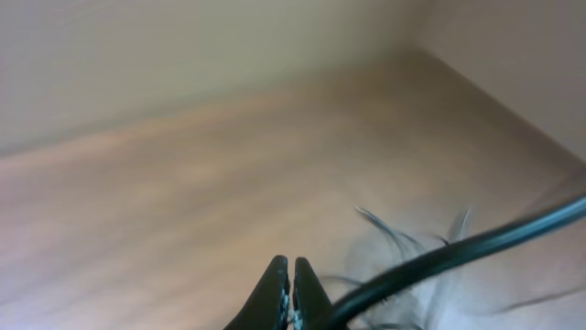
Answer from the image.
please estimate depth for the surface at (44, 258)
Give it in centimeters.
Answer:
roughly 39.8 centimeters
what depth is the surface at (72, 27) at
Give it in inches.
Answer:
roughly 15.6 inches
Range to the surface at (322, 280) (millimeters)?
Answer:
roughly 435 millimeters
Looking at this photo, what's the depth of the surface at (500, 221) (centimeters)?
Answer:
roughly 55.7 centimeters
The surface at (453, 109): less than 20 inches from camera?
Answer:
no
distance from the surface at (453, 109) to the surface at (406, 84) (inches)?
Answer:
roughly 5.4 inches
